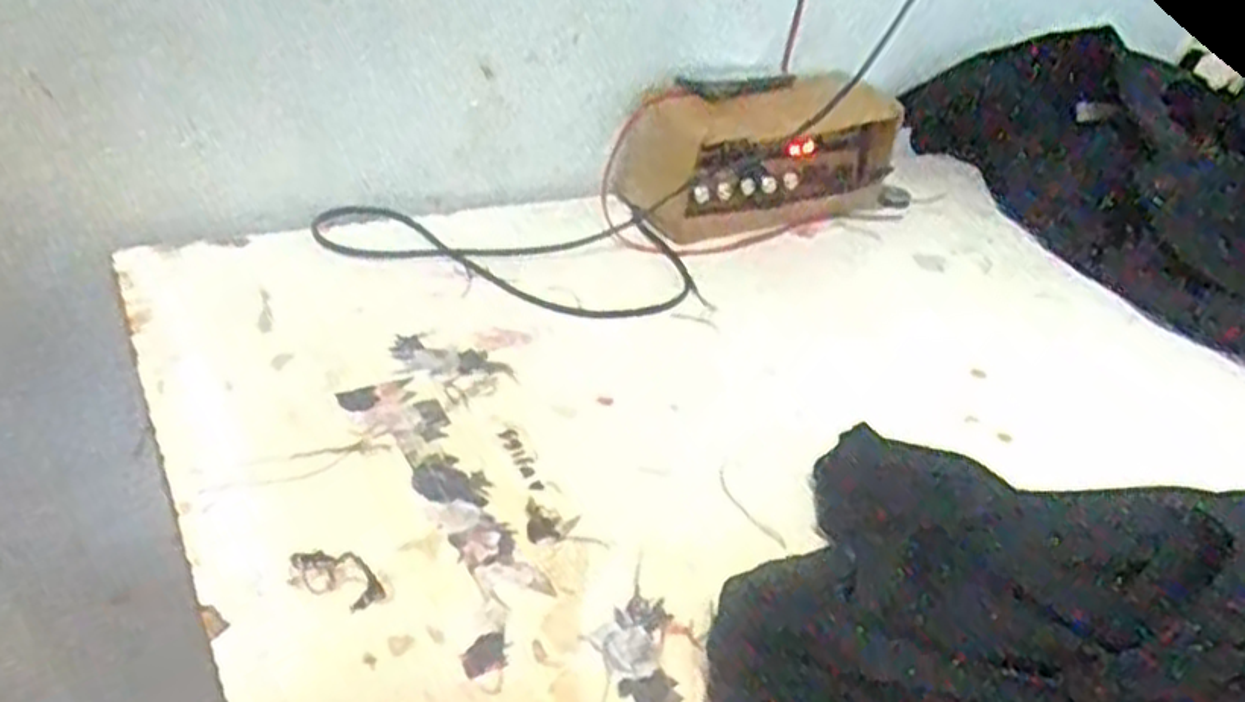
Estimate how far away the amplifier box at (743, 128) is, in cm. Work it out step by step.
Edge pixels: (610, 180), (898, 133)
Real size ≈ 19.7 cm
Size in the image = √((898 - 610)² + (180 - 133)²) = 292 px
Focal length ≈ 1050 px
Depth = focal length · real size / size in the image = 1050 · 19.7 / 292 = 70.8 cm
